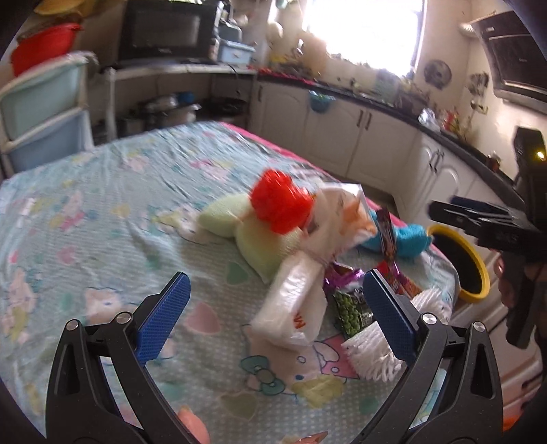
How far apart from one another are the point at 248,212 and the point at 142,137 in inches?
17.85

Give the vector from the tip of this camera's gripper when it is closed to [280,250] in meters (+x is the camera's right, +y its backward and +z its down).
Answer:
(0.009, -0.100, 0.002)

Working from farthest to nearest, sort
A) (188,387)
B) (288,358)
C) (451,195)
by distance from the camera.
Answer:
(451,195) > (288,358) > (188,387)

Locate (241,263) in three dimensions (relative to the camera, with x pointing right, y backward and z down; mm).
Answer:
(-36, -235, 53)

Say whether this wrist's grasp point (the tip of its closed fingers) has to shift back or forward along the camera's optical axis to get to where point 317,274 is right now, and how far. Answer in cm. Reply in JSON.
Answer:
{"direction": "forward", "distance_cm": 4.3}

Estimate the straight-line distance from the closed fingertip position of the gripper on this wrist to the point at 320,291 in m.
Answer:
0.06

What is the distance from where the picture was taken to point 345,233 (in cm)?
19.3

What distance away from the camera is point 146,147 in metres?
0.43

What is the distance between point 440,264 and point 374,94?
1763mm

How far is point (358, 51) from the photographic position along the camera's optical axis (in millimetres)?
1398

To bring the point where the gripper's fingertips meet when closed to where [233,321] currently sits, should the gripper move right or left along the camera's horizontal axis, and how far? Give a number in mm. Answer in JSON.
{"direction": "left", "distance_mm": 37}

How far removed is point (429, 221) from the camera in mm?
862

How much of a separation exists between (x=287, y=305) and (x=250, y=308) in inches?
2.81

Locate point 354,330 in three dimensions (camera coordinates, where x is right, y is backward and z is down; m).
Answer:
(0.080, -0.175, 0.112)

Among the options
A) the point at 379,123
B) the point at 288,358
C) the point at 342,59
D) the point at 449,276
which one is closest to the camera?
the point at 288,358

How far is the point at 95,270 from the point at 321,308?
248mm

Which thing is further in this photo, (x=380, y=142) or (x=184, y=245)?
(x=380, y=142)

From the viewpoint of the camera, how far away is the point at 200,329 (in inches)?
6.49

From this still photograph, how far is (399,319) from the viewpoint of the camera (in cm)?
6.8

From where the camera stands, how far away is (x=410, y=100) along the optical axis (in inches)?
54.08

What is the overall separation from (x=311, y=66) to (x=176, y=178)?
1.85 metres

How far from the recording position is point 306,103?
4.386ft

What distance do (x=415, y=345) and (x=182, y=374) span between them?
0.558ft

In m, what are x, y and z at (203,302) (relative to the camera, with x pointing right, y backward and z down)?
(-0.068, -0.188, 0.084)

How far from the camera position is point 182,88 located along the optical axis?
1146 millimetres

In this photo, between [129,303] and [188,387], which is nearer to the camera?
[188,387]
